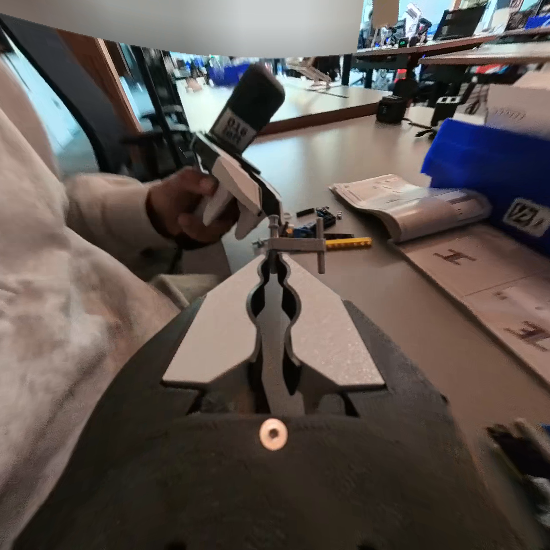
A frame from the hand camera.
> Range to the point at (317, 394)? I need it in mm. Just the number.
70
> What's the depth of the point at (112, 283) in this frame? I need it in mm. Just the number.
185
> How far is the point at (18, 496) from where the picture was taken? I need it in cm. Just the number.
9
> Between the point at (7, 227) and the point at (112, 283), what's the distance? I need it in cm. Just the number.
7
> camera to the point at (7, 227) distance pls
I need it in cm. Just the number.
13
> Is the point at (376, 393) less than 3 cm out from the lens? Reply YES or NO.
NO
